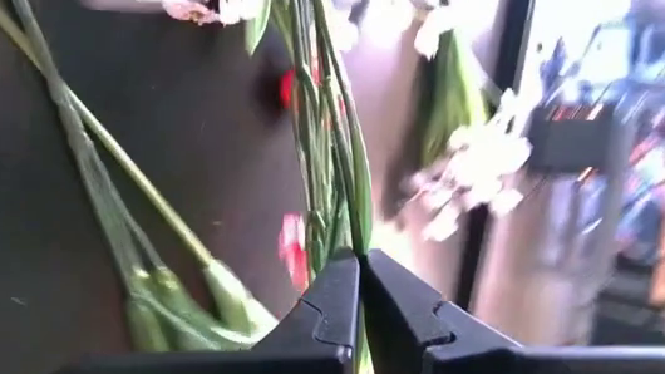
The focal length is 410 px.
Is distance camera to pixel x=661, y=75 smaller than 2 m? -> no
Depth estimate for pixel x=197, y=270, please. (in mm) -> 230 mm
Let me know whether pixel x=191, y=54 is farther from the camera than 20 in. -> no
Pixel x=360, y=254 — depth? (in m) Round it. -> 0.10 m
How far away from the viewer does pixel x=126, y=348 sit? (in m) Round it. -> 0.21 m
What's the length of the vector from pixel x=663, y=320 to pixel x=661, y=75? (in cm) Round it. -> 169 cm
